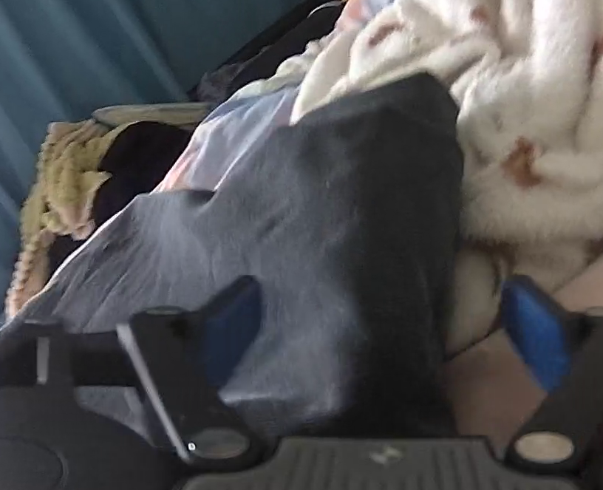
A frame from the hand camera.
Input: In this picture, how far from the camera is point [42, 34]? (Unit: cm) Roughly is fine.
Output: 147 centimetres
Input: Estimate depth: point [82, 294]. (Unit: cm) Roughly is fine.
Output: 31 centimetres
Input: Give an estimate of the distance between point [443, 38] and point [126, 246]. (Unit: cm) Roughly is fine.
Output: 21 centimetres
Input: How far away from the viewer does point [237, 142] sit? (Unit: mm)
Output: 481 millimetres
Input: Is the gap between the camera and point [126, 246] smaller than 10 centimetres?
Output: no
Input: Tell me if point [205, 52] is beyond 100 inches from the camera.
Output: no
